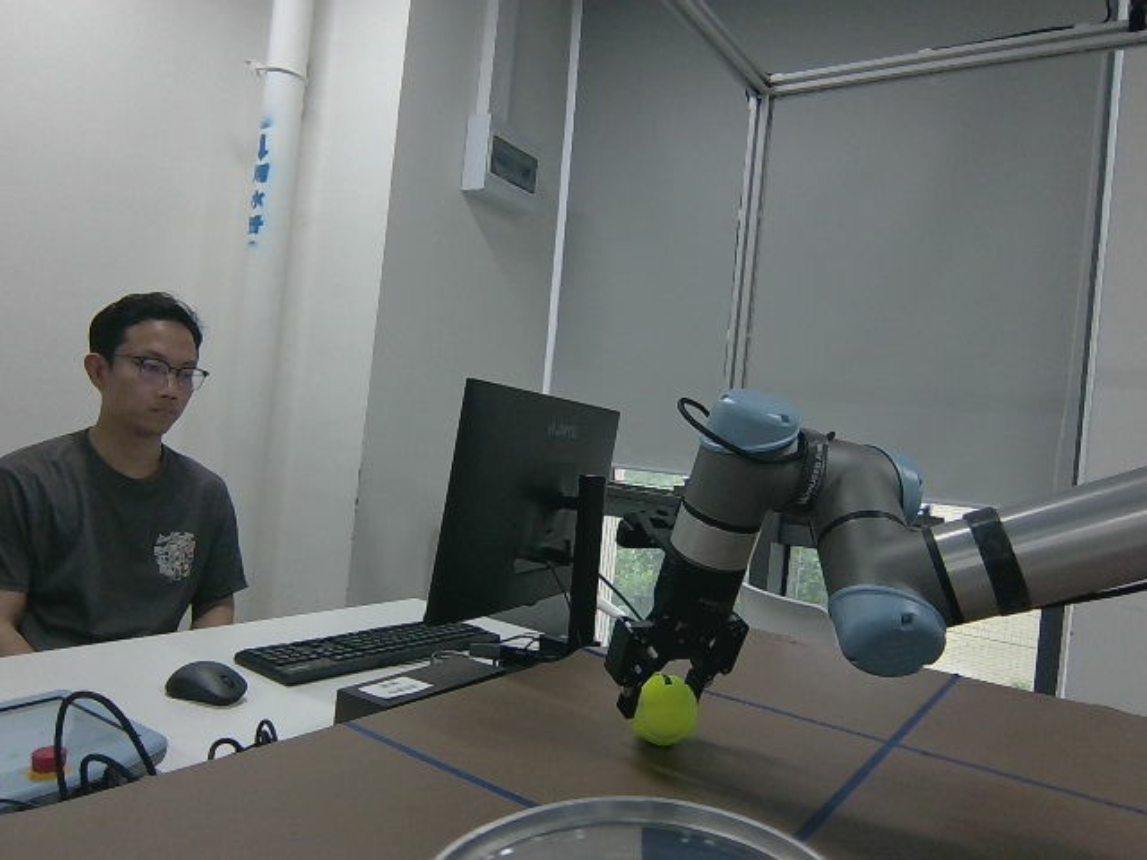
What does the tennis ball at x=664, y=721 measure across? -> 5.6 centimeters.
At what distance from the camera does the tennis ball at x=664, y=721 appear? -> 77.4 centimeters.
